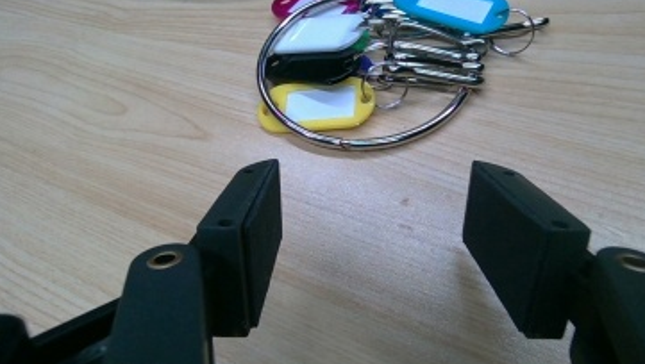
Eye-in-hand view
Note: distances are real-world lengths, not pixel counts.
What is the distance between pixel 117,254 and pixel 463,184, measured point to point? Answer: 12.2 centimetres
What's the camera's distance to pixel 463,184? Answer: 12.7 centimetres
Compare pixel 479,352 with pixel 406,182: which one is closer to the camera? Answer: pixel 479,352
Identify whichever of pixel 117,254 and pixel 254,261 lies farther from the camera. Answer: pixel 117,254
Give me the direct distance from pixel 297,138 to pixel 254,261. Answer: 8.3 centimetres
Pixel 297,138 is how far from the camera? Answer: 15.1 centimetres
Let me know the depth of pixel 233,198. Answer: 8.1 centimetres
Give an estimate of the distance between pixel 233,198 and pixel 406,182. Answer: 6.9 centimetres
